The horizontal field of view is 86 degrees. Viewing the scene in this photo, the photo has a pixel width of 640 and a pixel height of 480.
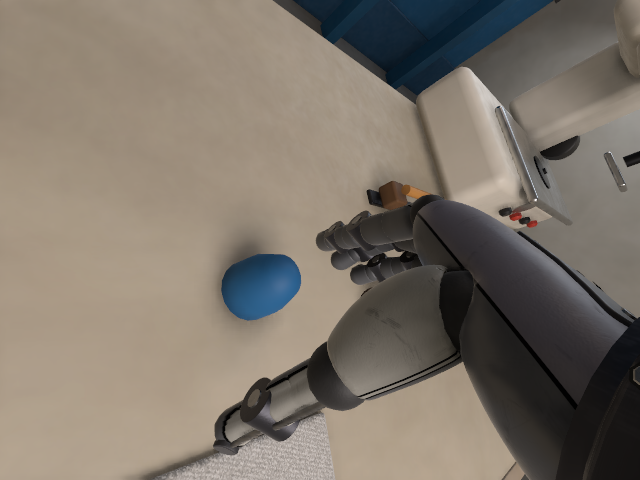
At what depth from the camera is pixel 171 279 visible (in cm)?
44.0

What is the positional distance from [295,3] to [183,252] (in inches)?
106.66

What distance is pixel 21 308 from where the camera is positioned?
1.080ft

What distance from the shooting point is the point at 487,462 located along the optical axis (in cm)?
83.9

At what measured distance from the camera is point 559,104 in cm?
135.2

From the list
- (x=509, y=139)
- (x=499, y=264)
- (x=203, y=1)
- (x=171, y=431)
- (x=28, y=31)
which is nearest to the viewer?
(x=499, y=264)

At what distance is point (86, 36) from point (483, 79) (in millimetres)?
3816

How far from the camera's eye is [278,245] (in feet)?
1.931

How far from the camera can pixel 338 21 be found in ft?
8.345

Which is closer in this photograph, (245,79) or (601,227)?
(245,79)

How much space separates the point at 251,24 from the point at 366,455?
87.5 centimetres

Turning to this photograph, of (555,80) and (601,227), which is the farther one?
(601,227)

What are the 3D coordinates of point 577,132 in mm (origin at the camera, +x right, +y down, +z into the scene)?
(1069, -446, 1424)

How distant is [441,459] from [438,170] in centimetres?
87.8

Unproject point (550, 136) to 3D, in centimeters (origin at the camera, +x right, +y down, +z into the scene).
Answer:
(95.1, -42.7, 141.5)

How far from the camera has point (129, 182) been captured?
1.452 ft

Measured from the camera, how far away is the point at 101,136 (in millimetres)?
437

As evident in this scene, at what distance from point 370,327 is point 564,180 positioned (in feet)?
11.582

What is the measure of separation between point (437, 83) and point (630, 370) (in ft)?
4.550

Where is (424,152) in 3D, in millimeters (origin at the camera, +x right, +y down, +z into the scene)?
(375, -314, 1230)

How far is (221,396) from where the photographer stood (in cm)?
43.6

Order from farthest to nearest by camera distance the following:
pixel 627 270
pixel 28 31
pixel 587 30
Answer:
pixel 587 30 > pixel 627 270 > pixel 28 31

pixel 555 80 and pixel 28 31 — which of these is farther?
pixel 555 80
